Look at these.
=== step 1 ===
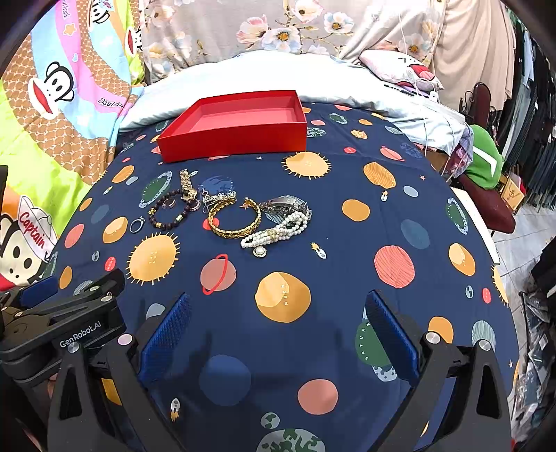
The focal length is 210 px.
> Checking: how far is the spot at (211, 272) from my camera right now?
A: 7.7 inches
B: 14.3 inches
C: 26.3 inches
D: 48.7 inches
A
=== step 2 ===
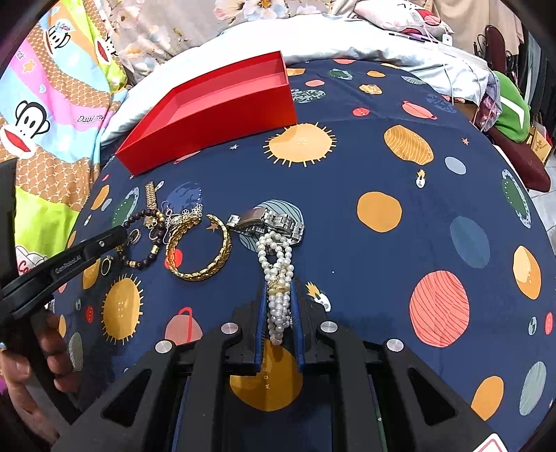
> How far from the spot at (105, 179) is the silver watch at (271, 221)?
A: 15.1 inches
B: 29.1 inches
A
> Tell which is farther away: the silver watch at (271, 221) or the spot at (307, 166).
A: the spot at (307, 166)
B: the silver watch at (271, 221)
A
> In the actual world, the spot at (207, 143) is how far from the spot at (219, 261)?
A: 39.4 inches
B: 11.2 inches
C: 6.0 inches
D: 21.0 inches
C
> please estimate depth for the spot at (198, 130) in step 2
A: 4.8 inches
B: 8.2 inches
B
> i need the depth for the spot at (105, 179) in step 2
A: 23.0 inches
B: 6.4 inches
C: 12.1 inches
C
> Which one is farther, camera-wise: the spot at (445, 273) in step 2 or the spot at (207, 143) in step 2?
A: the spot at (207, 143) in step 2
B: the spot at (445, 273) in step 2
A
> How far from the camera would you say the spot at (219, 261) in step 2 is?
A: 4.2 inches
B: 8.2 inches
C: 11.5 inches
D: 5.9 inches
D
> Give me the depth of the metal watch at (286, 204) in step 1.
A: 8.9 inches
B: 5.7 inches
A
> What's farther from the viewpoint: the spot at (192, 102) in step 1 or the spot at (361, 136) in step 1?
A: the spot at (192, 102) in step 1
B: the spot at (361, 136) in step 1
A
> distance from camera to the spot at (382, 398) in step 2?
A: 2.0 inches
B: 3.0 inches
A
